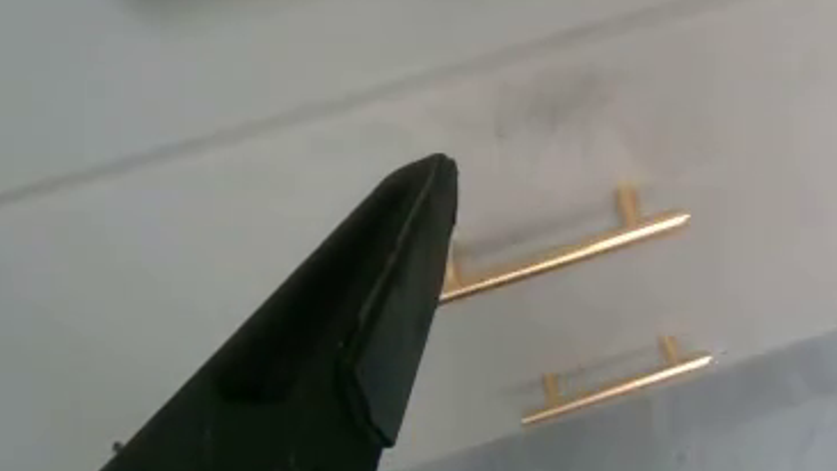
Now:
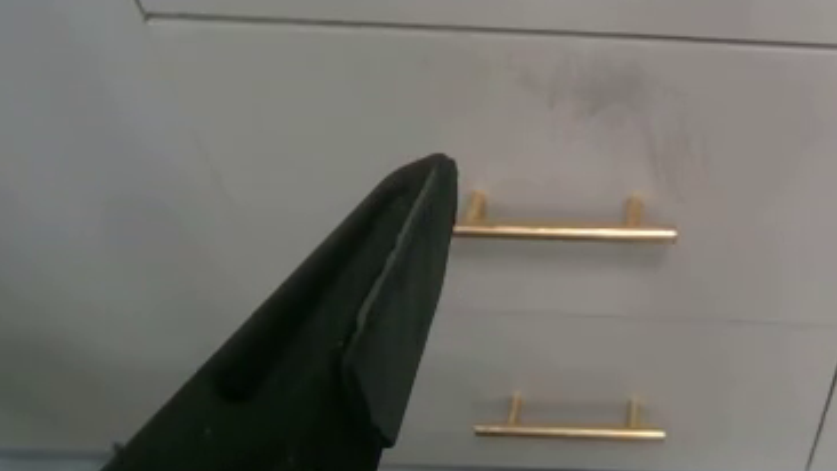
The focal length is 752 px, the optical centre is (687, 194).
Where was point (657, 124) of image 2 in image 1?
[627, 114]
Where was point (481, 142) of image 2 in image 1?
hidden
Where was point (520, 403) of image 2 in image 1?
[556, 380]
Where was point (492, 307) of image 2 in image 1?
[503, 322]
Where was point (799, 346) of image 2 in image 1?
[815, 243]
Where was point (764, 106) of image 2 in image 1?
[741, 57]
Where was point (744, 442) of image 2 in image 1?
[778, 329]
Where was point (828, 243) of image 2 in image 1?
[830, 153]
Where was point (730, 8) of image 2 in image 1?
out of view
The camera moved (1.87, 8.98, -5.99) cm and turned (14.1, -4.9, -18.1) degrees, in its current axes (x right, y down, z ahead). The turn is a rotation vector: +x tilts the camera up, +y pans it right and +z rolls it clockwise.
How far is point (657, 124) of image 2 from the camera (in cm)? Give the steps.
Same point in image 1: (627, 114)
Lens distortion: small
Without the rotation = (627, 114) rotated by (-14.1, 4.9, 18.1) degrees = (689, 292)
Shift in y = 292 - 124 = 168 px
Pixels from centre = 292 - 194 = 98 px
Depth = (focal length * move down - pixels from centre * move ahead) / shift = (752 * 8.98 - 98 * (-5.99)) / 168 = (6752.96 - (-587.02)) / 168 = 7339.98 / 168 = 43.7 cm
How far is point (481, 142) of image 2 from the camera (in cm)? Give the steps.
Same point in image 1: hidden, so can't triangulate
Depth by eye ~ 44.0 cm
